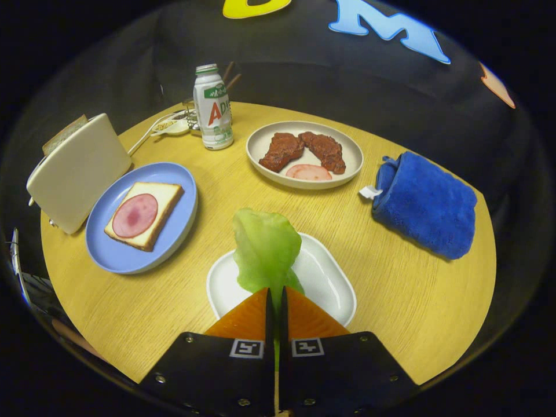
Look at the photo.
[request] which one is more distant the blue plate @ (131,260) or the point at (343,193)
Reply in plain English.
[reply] The point at (343,193) lies farther out.
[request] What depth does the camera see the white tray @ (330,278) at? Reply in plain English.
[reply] Approximately 18.1 cm.
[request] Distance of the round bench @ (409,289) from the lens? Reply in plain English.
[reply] Depth: 16.7 cm.
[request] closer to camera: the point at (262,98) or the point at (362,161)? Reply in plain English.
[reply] It's the point at (362,161).
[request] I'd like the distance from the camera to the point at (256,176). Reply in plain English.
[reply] The depth is 28.5 cm.
